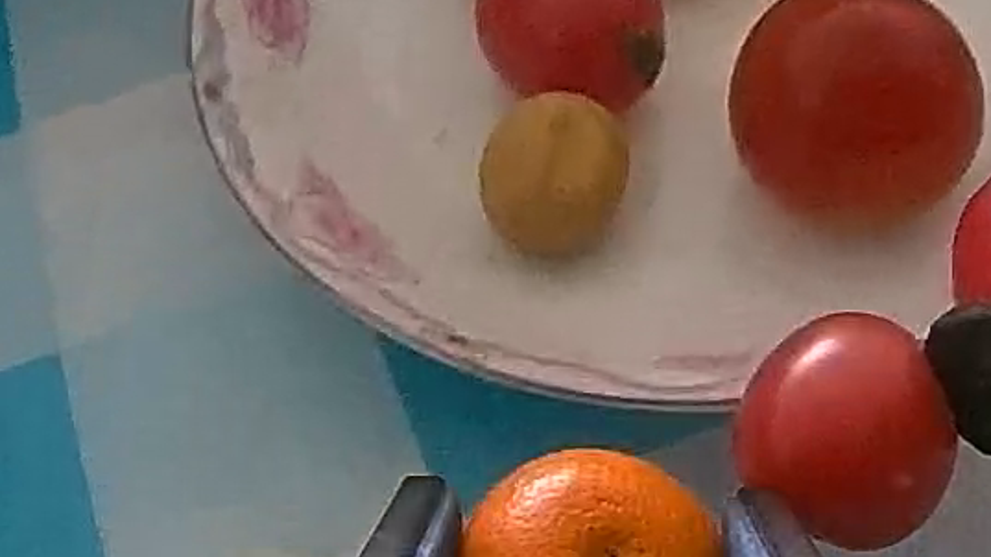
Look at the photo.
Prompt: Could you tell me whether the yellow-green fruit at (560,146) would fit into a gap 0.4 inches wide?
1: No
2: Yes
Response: 1

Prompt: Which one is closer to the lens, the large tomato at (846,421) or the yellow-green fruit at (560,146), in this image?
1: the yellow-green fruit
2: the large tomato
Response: 2

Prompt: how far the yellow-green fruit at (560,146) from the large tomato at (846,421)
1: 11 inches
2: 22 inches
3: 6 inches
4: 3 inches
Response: 4

